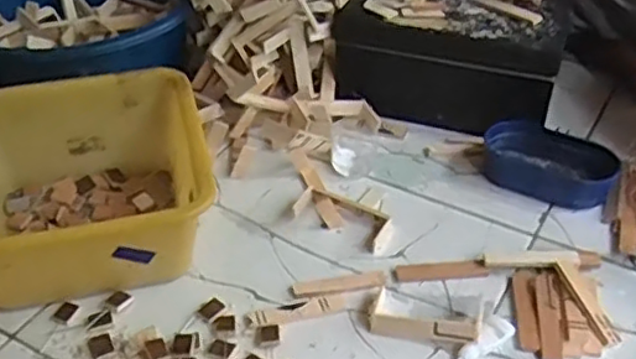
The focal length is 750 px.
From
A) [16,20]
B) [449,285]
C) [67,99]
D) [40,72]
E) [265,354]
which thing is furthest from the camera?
[16,20]

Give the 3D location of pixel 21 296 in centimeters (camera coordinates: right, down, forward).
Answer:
(-28.7, 11.3, 72.0)

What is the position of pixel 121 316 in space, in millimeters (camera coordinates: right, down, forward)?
(-194, 135, 736)

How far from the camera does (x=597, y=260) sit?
0.79m

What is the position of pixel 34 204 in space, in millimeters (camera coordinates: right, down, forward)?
(-327, 29, 860)

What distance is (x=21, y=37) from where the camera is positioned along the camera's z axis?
1045 millimetres

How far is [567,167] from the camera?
890mm

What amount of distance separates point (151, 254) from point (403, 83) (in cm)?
41.5

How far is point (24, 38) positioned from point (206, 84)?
0.27m

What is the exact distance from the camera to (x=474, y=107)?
0.95 meters

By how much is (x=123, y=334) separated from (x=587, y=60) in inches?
29.50

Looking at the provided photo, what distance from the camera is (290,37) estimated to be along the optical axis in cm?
96.4

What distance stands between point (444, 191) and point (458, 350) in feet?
0.78

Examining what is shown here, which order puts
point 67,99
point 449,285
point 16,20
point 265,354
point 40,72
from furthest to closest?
point 16,20
point 40,72
point 67,99
point 449,285
point 265,354

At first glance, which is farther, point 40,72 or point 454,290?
point 40,72

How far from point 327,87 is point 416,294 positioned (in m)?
0.34

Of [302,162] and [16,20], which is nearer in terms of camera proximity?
[302,162]

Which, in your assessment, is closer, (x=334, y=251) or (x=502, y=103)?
(x=334, y=251)

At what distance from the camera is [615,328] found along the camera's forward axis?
0.72 m

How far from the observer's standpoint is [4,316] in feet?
2.43

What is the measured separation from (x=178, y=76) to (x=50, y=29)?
298 millimetres

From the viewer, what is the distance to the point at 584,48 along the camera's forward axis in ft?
3.50

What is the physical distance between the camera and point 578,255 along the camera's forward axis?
784 millimetres
